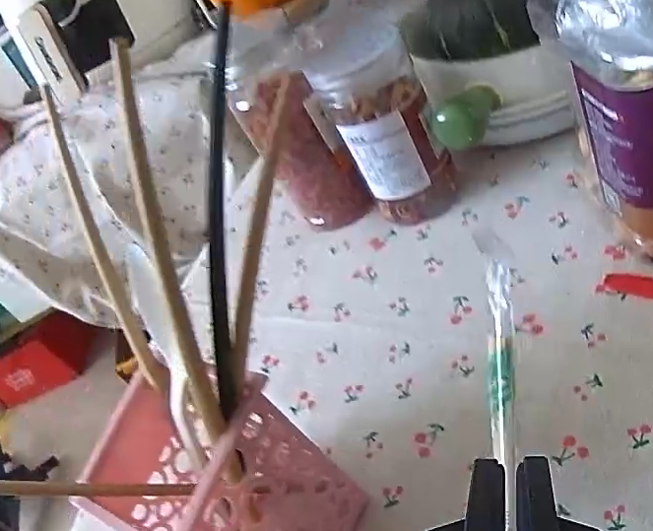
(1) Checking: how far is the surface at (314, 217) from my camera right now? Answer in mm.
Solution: 418 millimetres
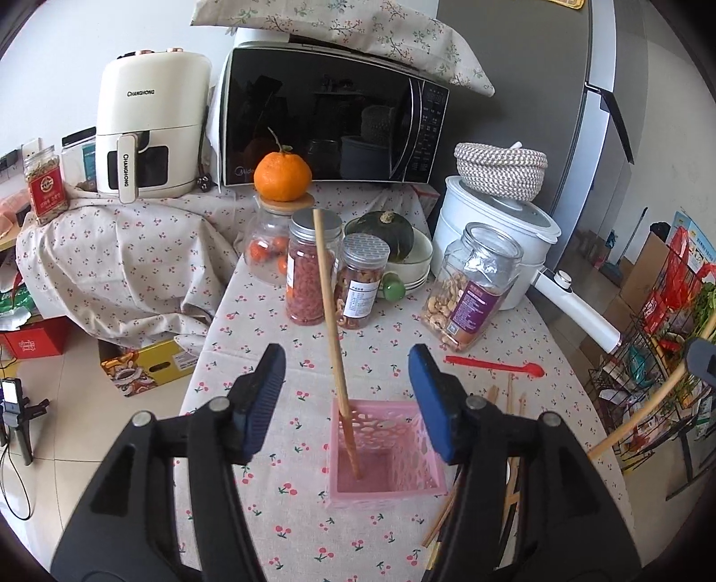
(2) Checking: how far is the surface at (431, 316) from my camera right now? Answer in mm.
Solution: 387 millimetres
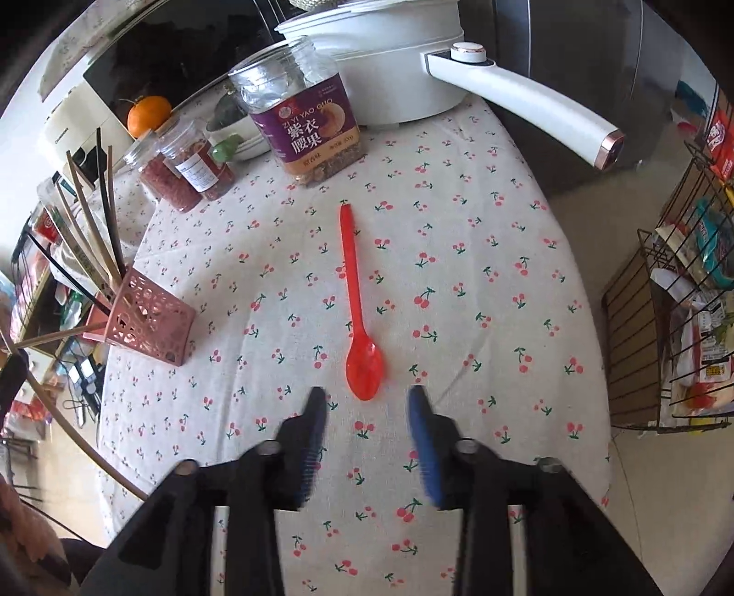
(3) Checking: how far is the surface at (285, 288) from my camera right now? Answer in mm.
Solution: 247 millimetres
